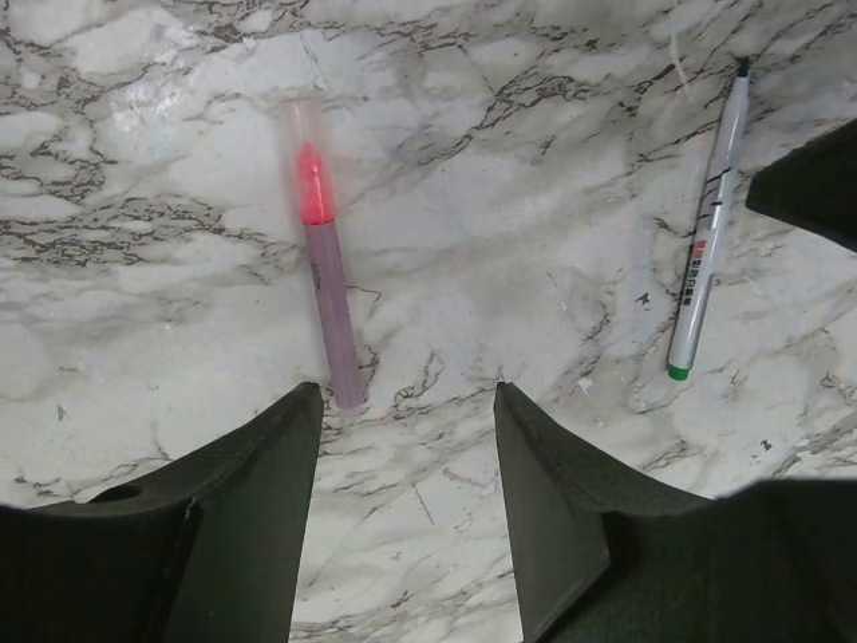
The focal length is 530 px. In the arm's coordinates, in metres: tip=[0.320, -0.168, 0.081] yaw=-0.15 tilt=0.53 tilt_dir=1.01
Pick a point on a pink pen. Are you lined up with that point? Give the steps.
Pink pen: pixel (316, 206)
Where the gripper would land: (377, 315)
Gap right in the image ≈ -0.020 m
Gap up in the image ≈ 0.045 m
Image right, in the arm's axes = (cos(yaw), sin(yaw)) = (cos(-0.15), sin(-0.15)) = (0.989, -0.149)
Image up, in the arm's axes = (-sin(yaw), cos(yaw)) = (0.149, 0.989)
Move = gap right * image right + gap up * image up = -0.020 * (0.989, -0.149) + 0.045 * (0.149, 0.989) = (-0.013, 0.047) m
Goal = tip + move = (0.320, -0.168) + (-0.013, 0.047) = (0.307, -0.121) m
Length of the move = sqrt((-0.013)^2 + 0.047^2) = 0.049 m
Lined up (within 0.02 m)? 0.049 >= 0.02, so no
